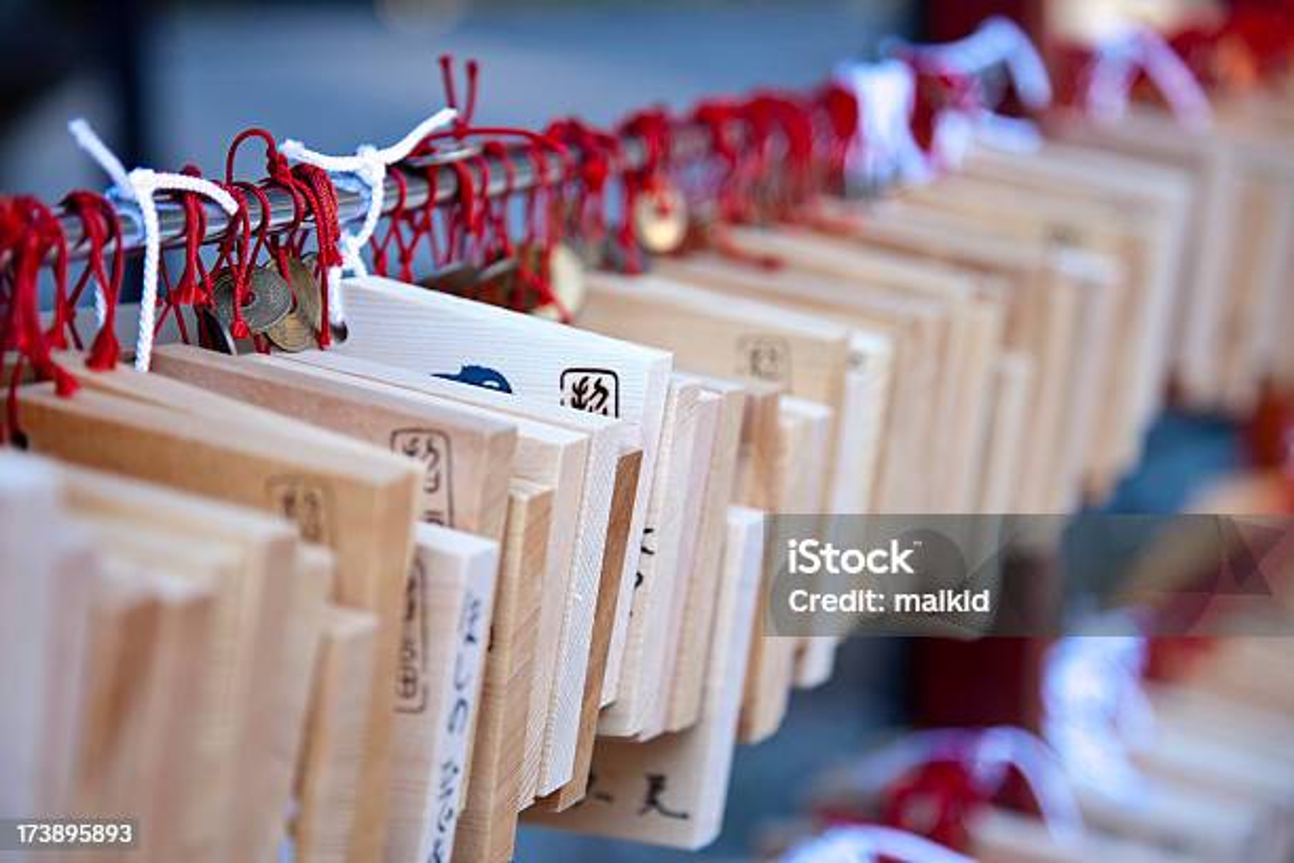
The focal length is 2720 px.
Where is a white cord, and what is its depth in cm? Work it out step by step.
Location: (149, 216)
Opposite edges: (83, 119), (146, 369)
Apparent size = √((146 - 83)² + (369 - 119)²) = 258 px
Physical size ≈ 6.0 cm
Distance = focal length × physical size / apparent size = 2720 × 6.0 / 258 = 63.3 cm
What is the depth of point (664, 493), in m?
0.702
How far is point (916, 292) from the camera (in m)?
0.879
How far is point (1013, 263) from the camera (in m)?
0.935
